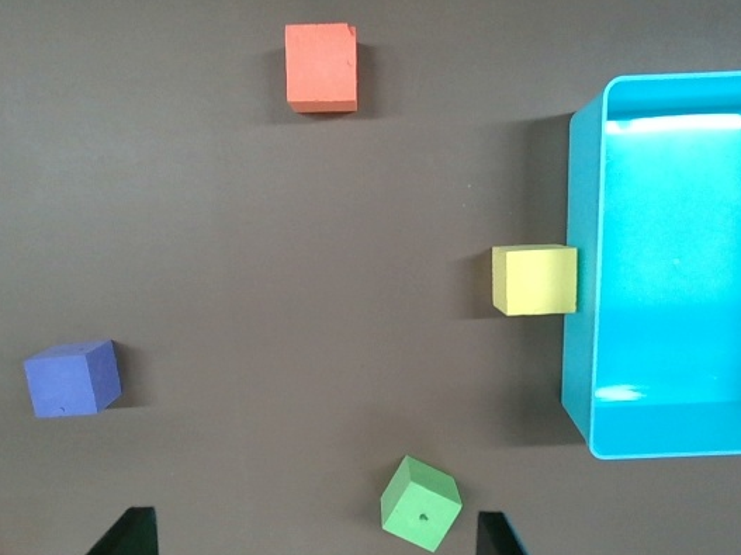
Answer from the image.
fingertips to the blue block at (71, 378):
0.446m
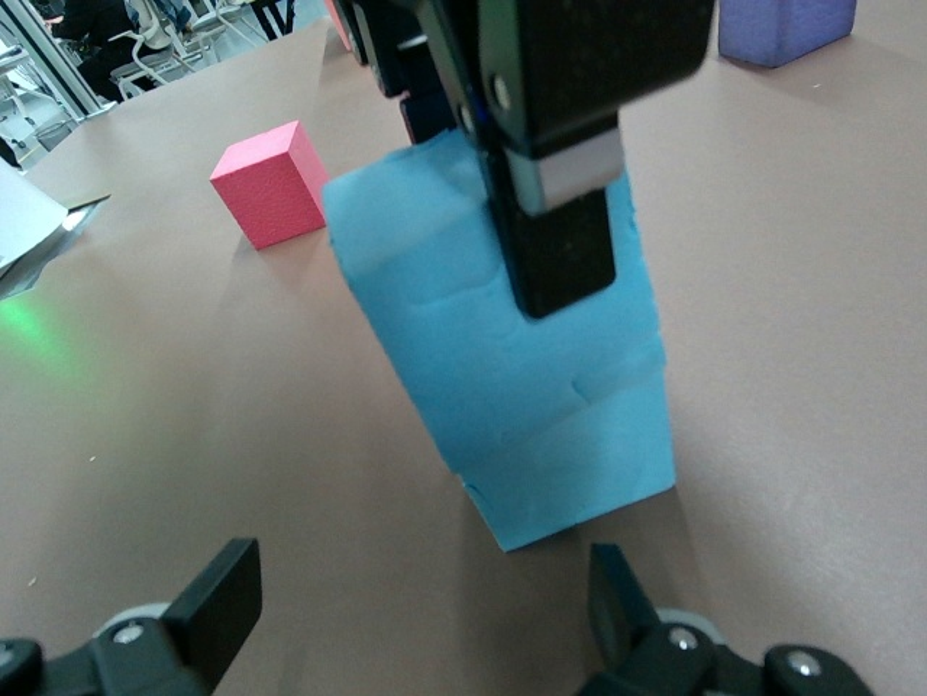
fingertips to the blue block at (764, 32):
0.394m
